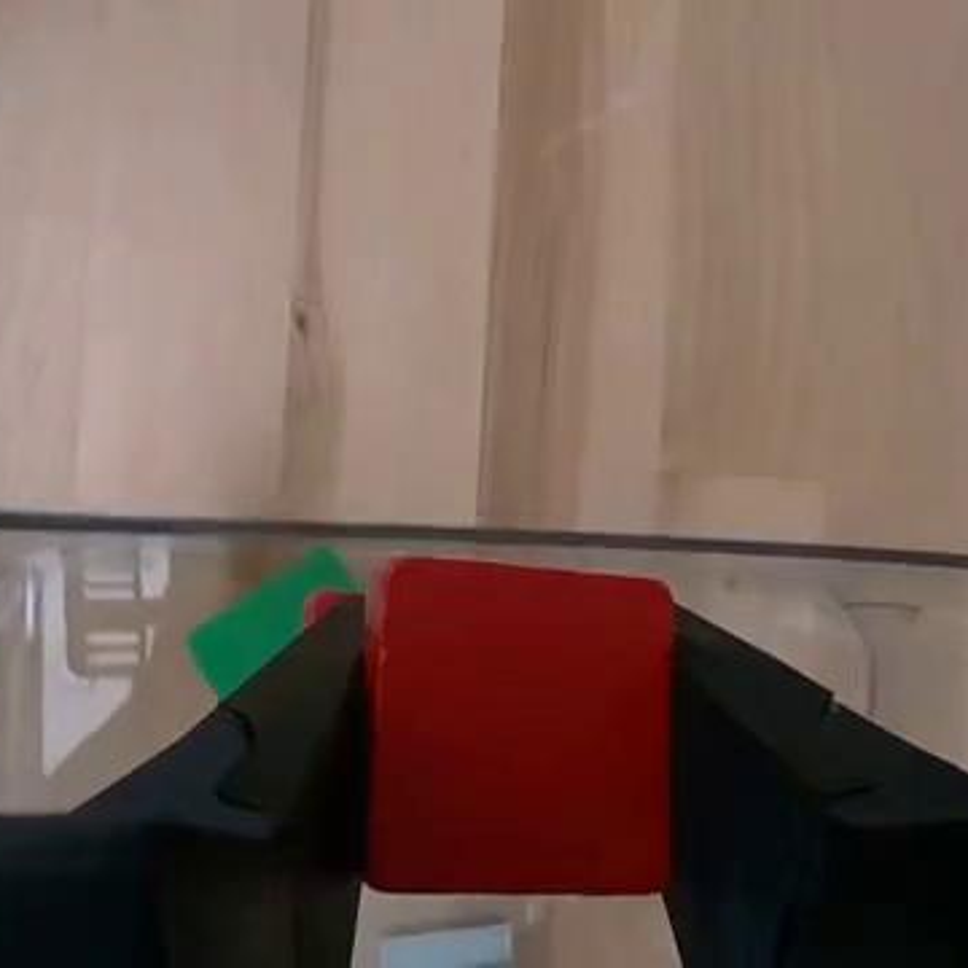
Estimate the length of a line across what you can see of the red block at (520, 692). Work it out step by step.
Physical size ~ 2.9 cm
Opposite edges: (518, 890), (522, 567)
Size in the image = sqrt((522 - 518)**2 + (890 - 567)**2) = 323 px
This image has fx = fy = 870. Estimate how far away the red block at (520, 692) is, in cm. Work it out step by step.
Depth = focal length * physical size / size in the image = 870 * 2.9 / 323 = 7.8 cm
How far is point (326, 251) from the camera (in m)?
0.206
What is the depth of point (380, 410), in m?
0.209
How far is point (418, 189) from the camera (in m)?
0.210
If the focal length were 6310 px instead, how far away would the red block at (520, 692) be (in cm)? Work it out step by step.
Depth = focal length * physical size / size in the image = 6310 * 2.9 / 323 = 56.7 cm
